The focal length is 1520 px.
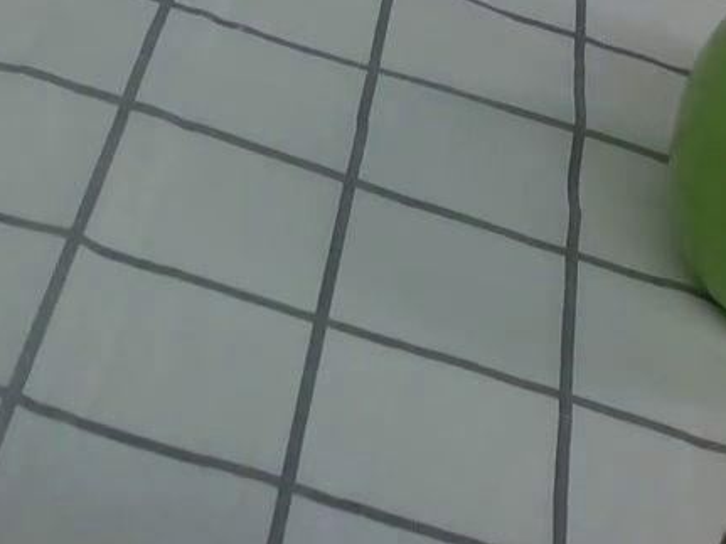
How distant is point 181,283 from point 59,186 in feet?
0.103

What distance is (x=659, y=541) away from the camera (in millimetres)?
277

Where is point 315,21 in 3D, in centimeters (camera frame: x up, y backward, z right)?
(5.7, -34.9, -1.1)

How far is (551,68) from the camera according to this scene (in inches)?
14.38

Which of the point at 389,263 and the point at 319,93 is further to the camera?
the point at 319,93

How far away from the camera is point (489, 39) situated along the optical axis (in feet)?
1.200

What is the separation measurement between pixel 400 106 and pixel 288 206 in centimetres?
4.6

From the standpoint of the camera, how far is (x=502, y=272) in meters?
0.312

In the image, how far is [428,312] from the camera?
0.297 m

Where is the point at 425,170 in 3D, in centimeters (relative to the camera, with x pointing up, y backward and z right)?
(2.1, -32.5, 1.3)

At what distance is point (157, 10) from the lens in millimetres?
332

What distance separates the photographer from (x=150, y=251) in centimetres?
28.4

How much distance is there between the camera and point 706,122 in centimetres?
30.4

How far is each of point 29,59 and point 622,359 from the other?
134mm

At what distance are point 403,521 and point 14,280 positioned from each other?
0.081m

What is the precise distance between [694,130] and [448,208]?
0.051 meters

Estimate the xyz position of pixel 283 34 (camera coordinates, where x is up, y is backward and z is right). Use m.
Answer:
(0.053, -0.341, -0.018)

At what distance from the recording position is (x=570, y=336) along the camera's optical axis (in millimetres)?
306

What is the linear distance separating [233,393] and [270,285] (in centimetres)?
2.9
